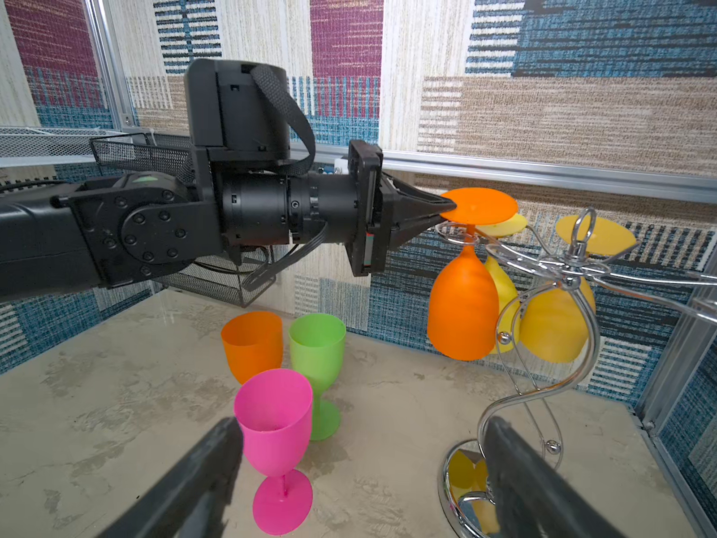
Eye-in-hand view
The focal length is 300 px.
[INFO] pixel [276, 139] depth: 0.227 m
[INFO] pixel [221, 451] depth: 0.084 m
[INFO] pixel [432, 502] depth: 0.408 m
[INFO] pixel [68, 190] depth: 0.182 m
